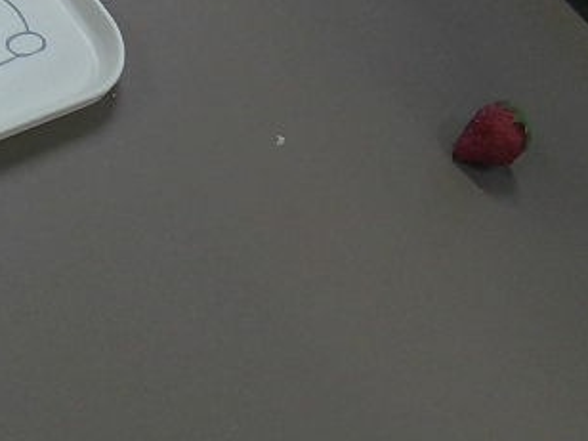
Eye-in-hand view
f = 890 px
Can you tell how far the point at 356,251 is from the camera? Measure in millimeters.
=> 416mm
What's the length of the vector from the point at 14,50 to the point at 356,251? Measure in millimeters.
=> 176mm
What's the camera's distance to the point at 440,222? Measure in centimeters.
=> 45.0cm
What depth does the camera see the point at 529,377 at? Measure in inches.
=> 16.8in
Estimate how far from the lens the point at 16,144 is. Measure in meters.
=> 0.359m
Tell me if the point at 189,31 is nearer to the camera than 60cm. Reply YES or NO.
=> YES
